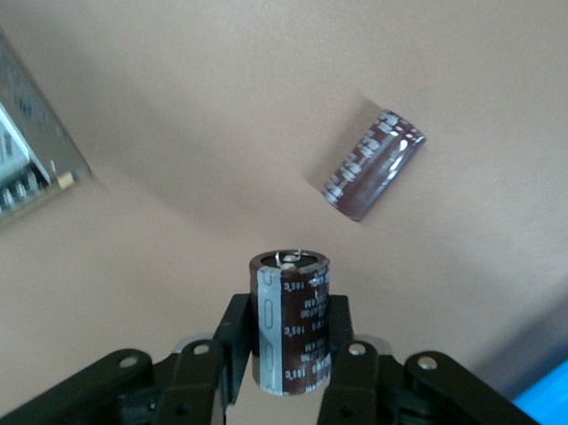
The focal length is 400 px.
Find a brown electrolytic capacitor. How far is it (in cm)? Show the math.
Position in the image: (291, 321)
Edges: (289, 249), (291, 395)
Apparent size = sqrt((291 - 289)**2 + (395 - 249)**2) = 146 px
Physical size ~ 5.2 cm
Depth = focal length * physical size / apparent size = 400 * 5.2 / 146 = 14.2 cm
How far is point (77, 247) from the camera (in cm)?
26.1
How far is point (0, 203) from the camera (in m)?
0.234
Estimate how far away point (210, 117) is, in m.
0.244
